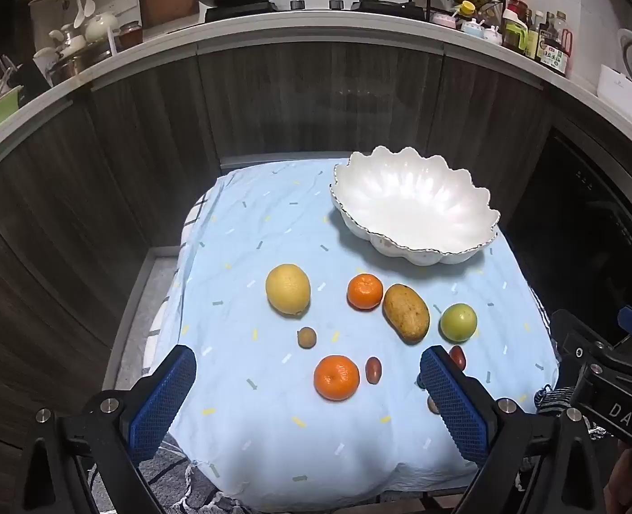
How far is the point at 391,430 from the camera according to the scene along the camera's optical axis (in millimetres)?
239

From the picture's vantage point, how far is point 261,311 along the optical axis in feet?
1.118

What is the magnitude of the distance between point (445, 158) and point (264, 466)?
832 mm

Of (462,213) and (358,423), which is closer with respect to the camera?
(358,423)

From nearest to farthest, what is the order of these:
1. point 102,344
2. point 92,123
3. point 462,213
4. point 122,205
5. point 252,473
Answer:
point 252,473
point 462,213
point 92,123
point 102,344
point 122,205

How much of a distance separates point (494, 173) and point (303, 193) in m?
0.671

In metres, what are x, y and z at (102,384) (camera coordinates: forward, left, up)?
(0.587, 0.647, -0.381)

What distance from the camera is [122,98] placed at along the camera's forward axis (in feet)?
1.694

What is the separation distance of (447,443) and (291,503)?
0.572 ft

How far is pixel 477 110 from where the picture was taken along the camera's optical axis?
58.9 centimetres

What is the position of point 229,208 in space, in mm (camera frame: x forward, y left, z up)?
(473, 155, 87)

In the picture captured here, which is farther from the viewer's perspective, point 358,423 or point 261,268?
point 261,268

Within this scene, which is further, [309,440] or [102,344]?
[102,344]

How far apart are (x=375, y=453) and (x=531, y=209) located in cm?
89.5

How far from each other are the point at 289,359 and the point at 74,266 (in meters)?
0.664

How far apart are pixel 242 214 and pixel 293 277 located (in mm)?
200

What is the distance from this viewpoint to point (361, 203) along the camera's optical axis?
0.472 metres

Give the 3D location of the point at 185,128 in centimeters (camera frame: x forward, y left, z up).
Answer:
(62.3, 34.5, 34.9)

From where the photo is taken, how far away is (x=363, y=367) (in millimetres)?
292

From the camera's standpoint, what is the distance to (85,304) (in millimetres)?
569

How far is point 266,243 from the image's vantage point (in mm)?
418

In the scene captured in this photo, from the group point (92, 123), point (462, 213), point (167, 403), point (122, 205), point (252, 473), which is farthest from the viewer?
point (122, 205)

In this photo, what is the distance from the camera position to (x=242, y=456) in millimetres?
220
